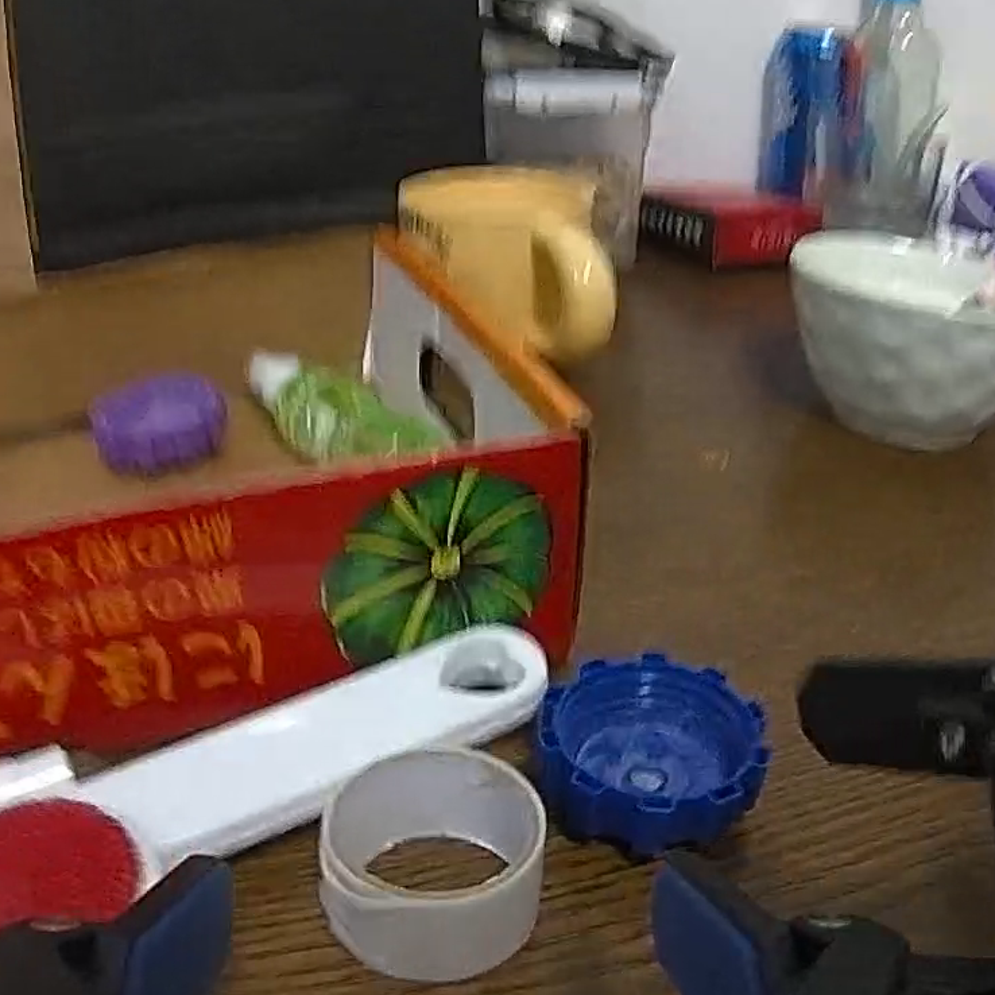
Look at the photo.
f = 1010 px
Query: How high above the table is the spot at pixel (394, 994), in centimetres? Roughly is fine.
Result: ~0 centimetres
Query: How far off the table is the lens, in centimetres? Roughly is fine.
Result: ~17 centimetres
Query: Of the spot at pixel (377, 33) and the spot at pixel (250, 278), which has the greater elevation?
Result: the spot at pixel (377, 33)
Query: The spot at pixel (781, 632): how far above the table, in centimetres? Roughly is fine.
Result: ~0 centimetres
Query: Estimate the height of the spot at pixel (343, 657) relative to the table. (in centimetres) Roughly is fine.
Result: ~2 centimetres
